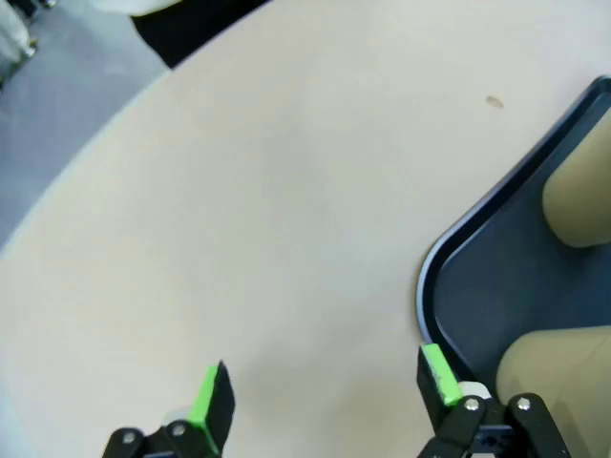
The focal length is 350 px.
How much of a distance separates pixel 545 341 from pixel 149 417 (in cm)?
30.7

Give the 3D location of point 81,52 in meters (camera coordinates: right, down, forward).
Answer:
(-1.337, -1.099, 1.575)

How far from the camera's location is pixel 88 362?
0.883ft

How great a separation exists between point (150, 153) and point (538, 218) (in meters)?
0.334

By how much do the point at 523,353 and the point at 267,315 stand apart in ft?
0.592

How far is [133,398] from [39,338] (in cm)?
14.3

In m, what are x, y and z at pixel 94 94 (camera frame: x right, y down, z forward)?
(-1.089, -0.726, 1.470)

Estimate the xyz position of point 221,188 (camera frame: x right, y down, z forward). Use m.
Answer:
(-0.067, -0.038, 0.274)

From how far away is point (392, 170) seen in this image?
25.2 centimetres

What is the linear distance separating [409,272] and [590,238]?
0.137 meters

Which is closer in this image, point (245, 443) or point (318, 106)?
point (245, 443)

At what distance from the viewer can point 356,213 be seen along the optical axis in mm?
251

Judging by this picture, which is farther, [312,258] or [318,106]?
[318,106]

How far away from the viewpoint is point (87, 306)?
0.917 feet

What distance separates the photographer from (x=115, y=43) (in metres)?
1.526

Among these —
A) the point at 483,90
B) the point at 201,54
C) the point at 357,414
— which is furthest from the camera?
the point at 201,54

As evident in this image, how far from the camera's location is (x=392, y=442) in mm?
215

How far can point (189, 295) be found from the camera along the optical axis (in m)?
0.262

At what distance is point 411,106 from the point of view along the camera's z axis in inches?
10.18

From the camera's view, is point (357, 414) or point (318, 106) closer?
point (357, 414)

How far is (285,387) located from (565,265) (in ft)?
0.755

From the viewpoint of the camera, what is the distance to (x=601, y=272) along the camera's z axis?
0.203m

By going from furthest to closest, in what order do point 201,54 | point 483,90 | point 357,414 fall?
1. point 201,54
2. point 483,90
3. point 357,414
